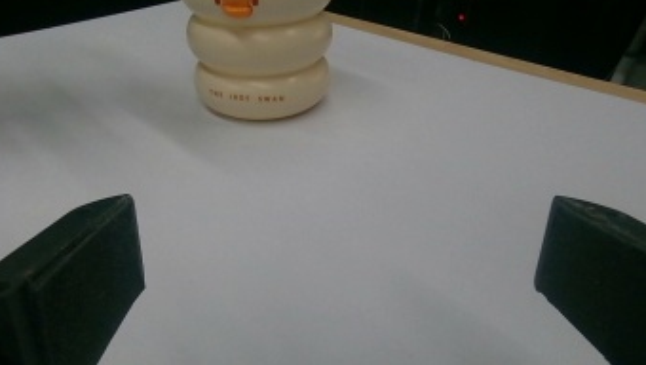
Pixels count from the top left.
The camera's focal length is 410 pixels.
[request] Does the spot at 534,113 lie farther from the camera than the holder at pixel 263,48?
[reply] yes
